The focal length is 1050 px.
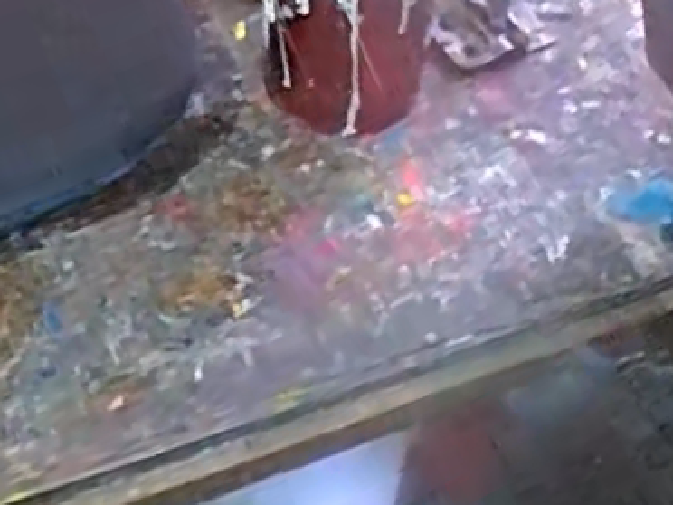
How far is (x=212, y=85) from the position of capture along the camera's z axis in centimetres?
71.1

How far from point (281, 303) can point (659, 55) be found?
0.892ft

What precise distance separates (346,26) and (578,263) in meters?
0.20

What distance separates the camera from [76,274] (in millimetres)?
621

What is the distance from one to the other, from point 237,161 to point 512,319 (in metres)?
0.20

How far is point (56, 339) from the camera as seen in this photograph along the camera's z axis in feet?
1.95

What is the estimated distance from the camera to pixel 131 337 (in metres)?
0.60

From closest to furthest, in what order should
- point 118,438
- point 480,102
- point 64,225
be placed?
1. point 118,438
2. point 64,225
3. point 480,102

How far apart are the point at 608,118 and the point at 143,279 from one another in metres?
0.34

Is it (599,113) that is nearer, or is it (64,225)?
(64,225)

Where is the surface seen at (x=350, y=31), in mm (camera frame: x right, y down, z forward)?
(8, -133, 621)

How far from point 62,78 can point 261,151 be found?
0.14 metres

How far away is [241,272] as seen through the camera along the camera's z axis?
24.78 inches

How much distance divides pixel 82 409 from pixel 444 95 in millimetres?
328

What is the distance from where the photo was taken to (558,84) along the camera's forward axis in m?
0.74

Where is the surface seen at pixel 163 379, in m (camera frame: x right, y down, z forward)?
(-0.094, 0.068, 0.580)

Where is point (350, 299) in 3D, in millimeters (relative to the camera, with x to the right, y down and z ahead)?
(8, 27, 622)

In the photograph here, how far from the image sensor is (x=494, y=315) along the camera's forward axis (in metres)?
0.62

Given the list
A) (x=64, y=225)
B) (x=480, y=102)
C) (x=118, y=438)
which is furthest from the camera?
(x=480, y=102)

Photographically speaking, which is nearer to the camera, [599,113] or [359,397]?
[359,397]

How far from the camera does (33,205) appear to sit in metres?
0.64

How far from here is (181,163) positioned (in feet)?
2.21

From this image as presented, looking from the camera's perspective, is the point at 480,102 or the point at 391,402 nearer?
the point at 391,402
